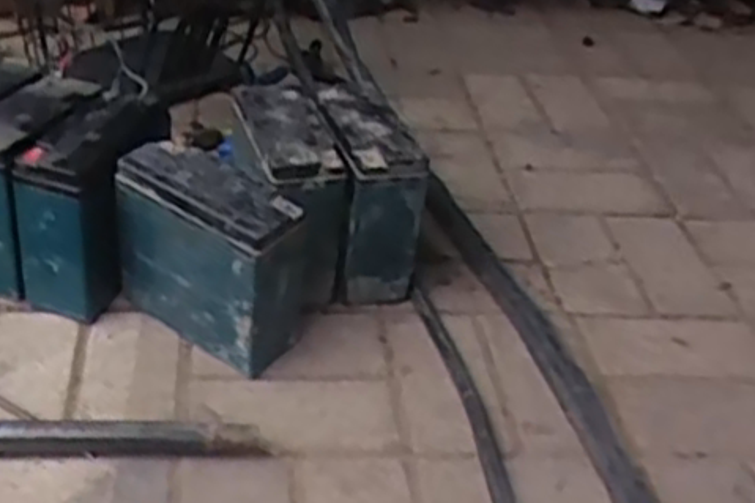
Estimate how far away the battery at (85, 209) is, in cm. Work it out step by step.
Endpoints: (130, 94), (60, 314)
Real span ~ 22.9 cm
Apparent span = sqrt((130 - 60)**2 + (314 - 94)**2) = 231 px
Focal length ~ 990 px
Depth = focal length * real span / apparent span = 990 * 22.9 / 231 = 98.1 cm
